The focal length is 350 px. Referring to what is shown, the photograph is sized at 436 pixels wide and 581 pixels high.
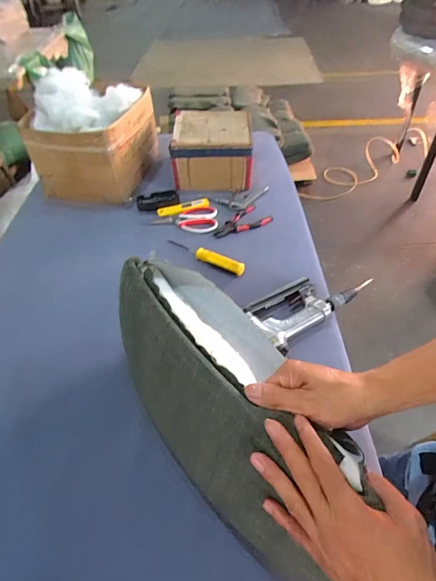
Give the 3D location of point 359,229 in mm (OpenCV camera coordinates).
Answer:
(843, -362, 2108)

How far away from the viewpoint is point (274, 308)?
689mm

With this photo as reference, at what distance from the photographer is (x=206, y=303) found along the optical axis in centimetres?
47.7

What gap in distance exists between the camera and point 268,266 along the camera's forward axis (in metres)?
0.760

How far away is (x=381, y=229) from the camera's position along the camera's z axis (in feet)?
6.963

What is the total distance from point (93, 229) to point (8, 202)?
1151 mm

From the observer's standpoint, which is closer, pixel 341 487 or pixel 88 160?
pixel 341 487

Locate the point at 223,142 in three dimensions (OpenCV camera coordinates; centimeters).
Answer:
(1.4, -38.7, 92.6)

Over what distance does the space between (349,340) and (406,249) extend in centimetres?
73.2

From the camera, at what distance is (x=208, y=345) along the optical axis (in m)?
0.410

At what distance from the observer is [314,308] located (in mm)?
658

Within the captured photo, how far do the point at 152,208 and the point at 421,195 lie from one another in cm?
206.0

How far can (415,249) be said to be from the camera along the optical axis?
6.382 ft

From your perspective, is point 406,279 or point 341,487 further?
point 406,279

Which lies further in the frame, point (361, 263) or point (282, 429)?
point (361, 263)

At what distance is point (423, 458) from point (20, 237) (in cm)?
89.9

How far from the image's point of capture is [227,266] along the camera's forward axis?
750mm

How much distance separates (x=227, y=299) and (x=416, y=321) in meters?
1.462

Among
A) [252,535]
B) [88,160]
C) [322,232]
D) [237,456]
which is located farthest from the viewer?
[322,232]

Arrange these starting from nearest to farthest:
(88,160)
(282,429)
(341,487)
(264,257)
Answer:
(341,487), (282,429), (264,257), (88,160)

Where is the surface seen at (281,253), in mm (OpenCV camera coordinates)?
(142, -82, 788)

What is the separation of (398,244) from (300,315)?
163.8 centimetres

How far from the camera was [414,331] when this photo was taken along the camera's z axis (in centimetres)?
158.3
